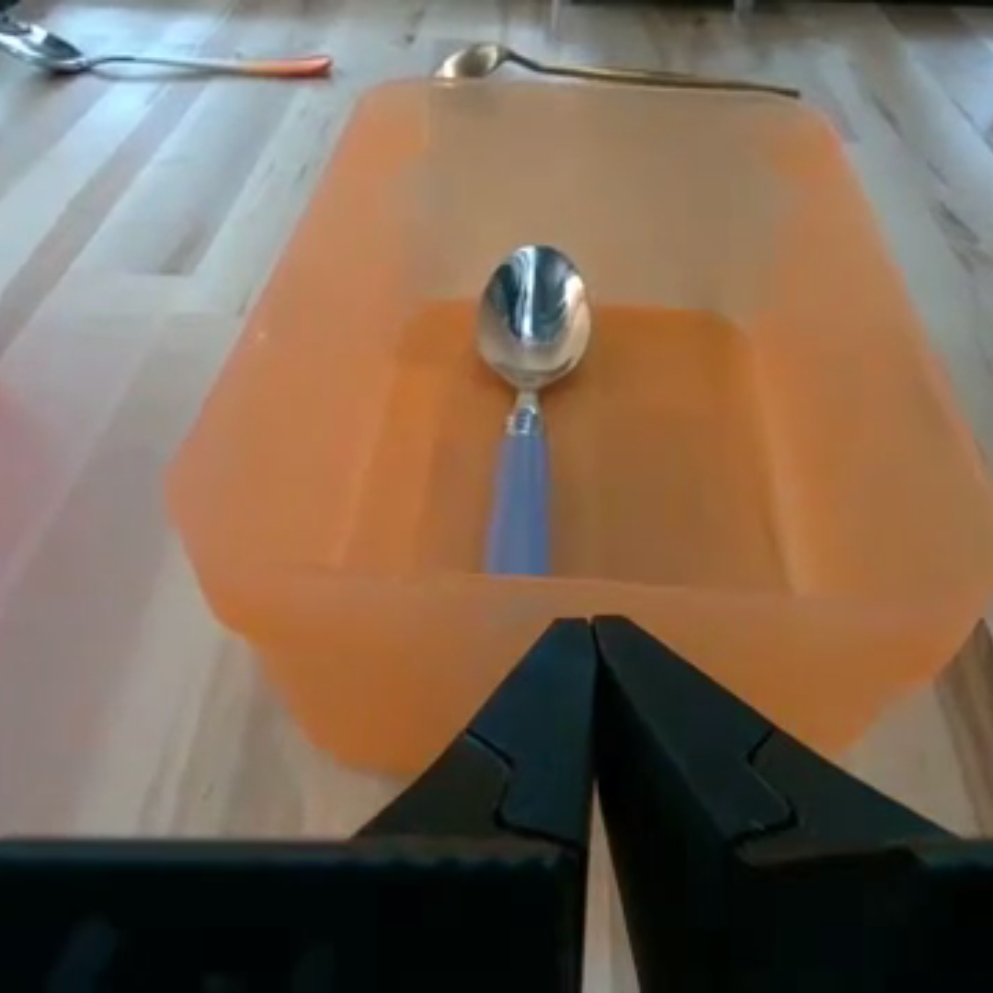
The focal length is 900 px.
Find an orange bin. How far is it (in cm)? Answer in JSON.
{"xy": [781, 514], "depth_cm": 22.6}
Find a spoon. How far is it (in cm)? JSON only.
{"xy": [530, 326], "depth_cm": 25.7}
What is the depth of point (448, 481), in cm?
23.4
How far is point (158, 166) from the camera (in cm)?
36.1
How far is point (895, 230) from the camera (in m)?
0.34
